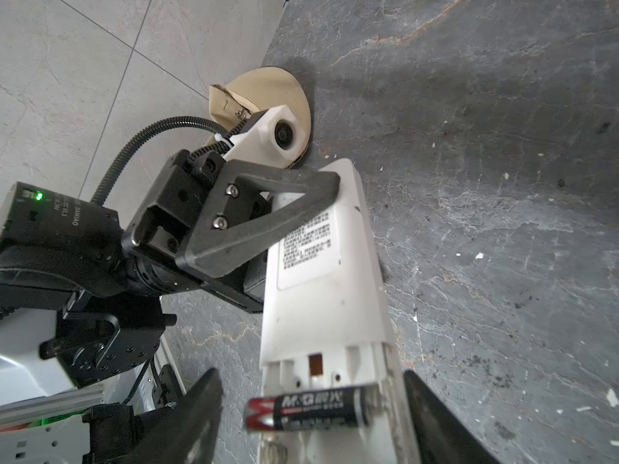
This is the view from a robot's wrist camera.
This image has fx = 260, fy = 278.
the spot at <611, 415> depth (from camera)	16.7 centimeters
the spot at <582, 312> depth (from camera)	18.3 centimeters
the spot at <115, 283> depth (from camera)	18.1 centimeters
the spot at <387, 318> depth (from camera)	9.3 centimeters
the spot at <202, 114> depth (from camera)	55.9 centimeters
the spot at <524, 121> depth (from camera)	22.6 centimeters
